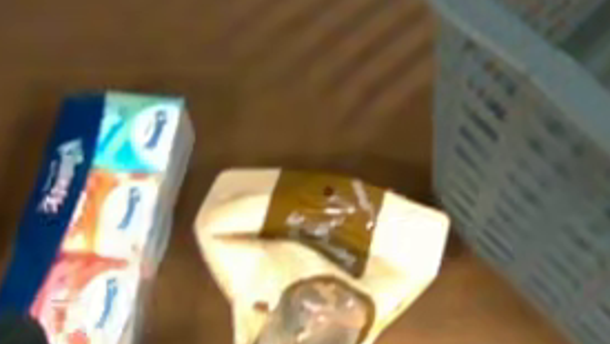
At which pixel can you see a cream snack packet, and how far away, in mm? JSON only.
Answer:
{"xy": [296, 338], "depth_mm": 425}

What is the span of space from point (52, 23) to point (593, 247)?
43.6 centimetres

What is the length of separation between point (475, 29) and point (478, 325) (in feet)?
0.938

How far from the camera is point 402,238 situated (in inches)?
17.43

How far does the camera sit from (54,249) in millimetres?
435

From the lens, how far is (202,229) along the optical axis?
17.89 inches

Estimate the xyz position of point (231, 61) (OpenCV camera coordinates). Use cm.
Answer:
(-5.2, -8.4, 55.4)

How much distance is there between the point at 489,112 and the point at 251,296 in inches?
7.98

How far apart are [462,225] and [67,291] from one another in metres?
0.223

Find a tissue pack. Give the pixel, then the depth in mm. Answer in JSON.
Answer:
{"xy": [96, 258], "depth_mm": 432}

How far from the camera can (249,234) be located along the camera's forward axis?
44.6cm

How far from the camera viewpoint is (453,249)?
1.587 feet

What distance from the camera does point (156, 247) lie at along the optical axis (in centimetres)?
46.6

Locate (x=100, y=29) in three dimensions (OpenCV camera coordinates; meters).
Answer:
(-0.149, -0.108, 0.569)

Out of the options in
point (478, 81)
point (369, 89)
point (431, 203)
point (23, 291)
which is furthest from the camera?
point (369, 89)

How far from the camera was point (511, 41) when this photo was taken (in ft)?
0.716

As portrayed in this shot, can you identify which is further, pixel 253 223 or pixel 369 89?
pixel 369 89

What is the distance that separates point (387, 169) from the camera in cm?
51.1

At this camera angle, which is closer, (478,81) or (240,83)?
(478,81)
